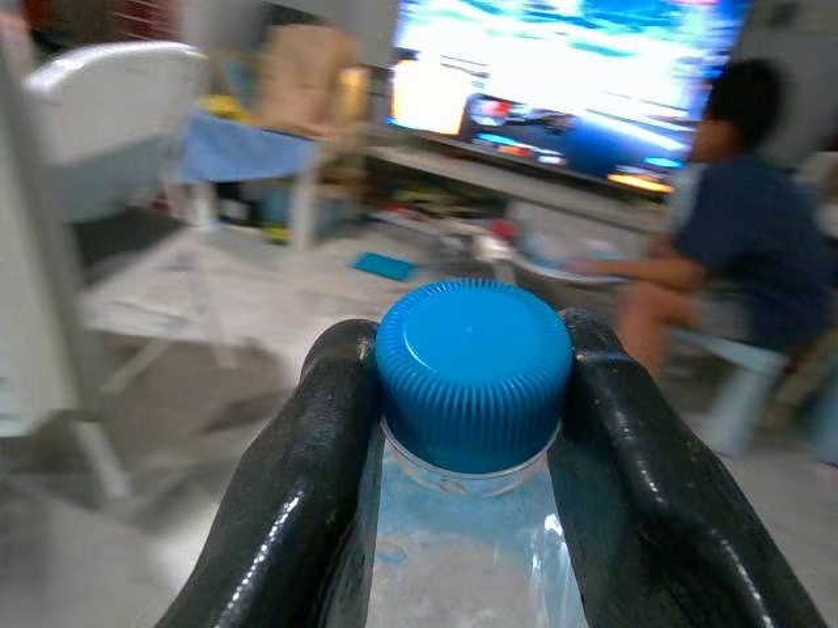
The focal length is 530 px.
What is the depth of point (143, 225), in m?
1.012
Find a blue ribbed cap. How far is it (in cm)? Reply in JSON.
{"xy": [474, 372], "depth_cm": 7.3}
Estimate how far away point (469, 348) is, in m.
0.076
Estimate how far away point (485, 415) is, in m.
0.071
